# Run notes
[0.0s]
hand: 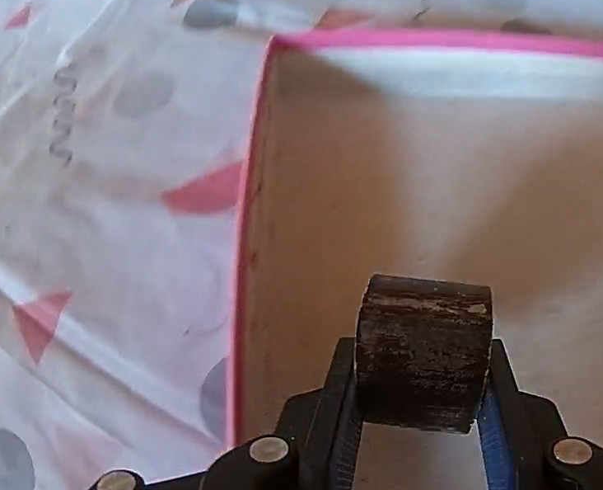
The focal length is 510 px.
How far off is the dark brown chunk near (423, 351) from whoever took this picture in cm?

9.8

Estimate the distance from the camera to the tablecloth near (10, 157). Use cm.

20.6

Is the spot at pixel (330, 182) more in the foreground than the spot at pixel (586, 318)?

No

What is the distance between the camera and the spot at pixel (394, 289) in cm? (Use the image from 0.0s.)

10.6

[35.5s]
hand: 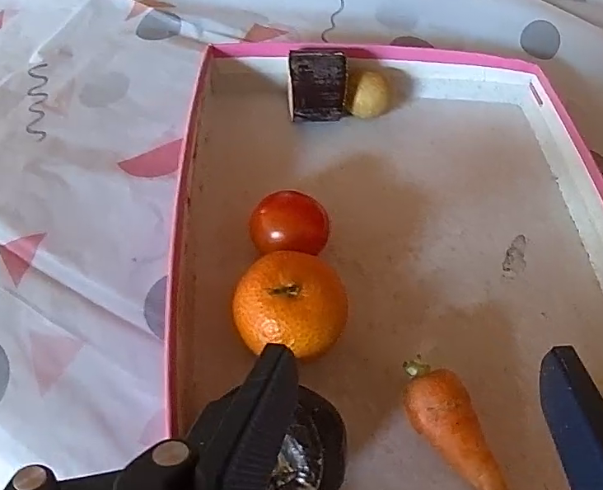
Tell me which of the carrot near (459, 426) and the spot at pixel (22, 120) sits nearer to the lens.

carrot near (459, 426)

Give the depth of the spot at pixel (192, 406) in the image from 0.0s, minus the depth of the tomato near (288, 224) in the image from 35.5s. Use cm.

-4.6

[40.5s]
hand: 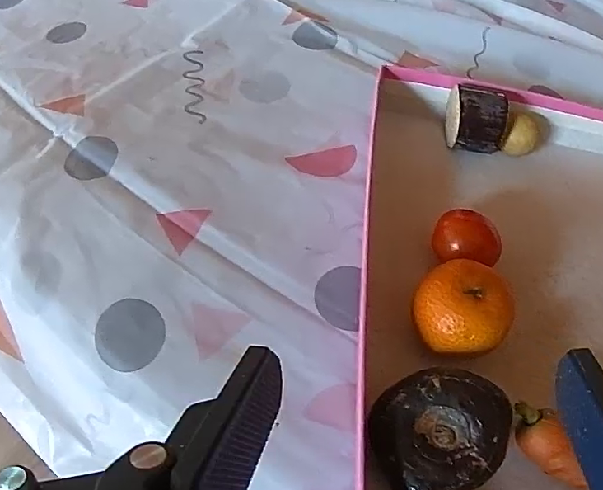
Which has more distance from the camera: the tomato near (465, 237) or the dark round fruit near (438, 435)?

tomato

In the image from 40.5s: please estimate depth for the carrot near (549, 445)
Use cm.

15.4

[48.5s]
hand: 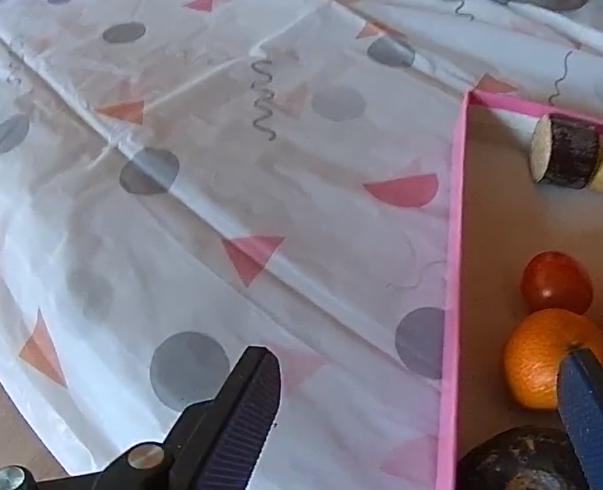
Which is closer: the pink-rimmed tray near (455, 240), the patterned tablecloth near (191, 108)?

pink-rimmed tray

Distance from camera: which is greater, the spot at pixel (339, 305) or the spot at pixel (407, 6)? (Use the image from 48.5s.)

spot at pixel (407, 6)

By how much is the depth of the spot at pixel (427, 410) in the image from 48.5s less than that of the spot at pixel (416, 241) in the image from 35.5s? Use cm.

4.3

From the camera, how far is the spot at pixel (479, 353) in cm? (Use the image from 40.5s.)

17.8

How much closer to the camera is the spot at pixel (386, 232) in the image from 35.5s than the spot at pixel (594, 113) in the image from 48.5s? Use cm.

6.5

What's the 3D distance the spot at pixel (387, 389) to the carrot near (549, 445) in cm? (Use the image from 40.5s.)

6.2

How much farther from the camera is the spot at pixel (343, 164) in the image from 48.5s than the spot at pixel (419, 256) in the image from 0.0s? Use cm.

8.2

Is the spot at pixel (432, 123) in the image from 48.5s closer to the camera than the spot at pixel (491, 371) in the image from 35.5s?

No

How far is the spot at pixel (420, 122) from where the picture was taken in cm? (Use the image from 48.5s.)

26.7

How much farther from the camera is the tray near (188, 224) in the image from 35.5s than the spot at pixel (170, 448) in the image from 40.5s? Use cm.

11.6

